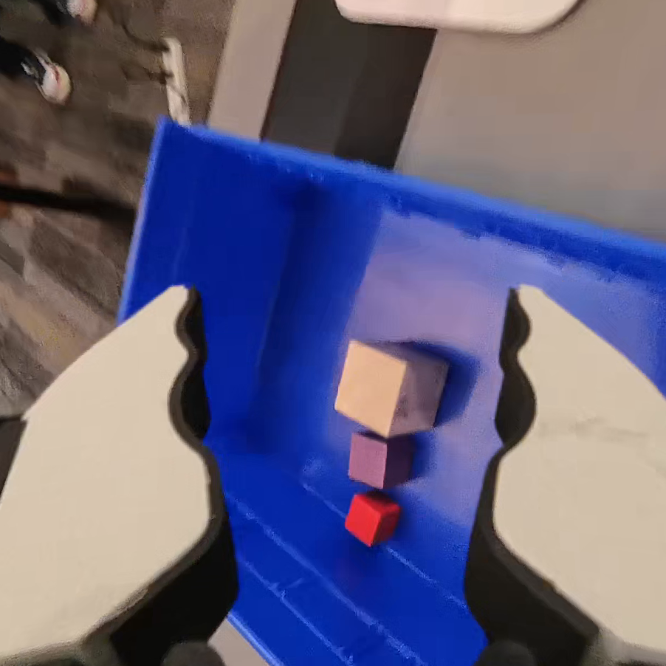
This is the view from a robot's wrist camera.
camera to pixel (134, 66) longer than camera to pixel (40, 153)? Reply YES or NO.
NO
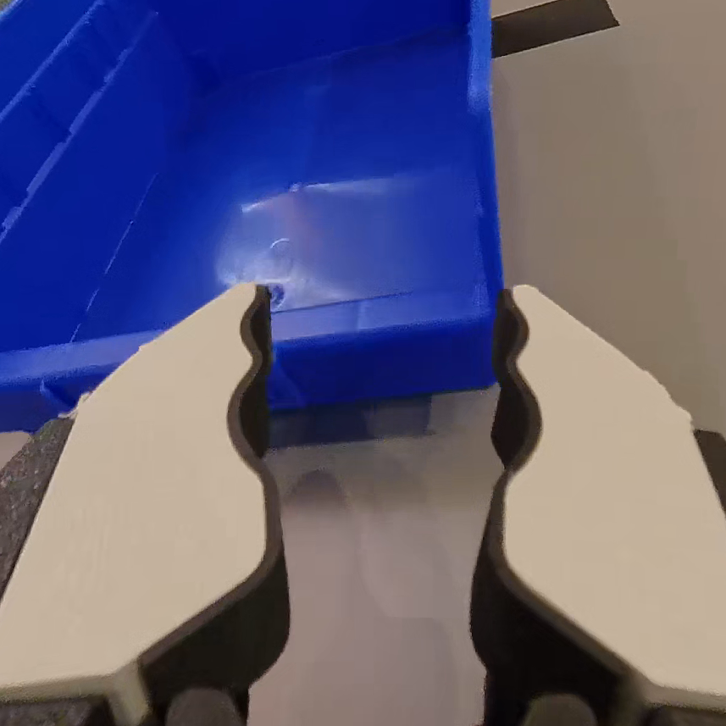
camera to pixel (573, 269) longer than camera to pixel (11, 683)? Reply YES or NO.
YES
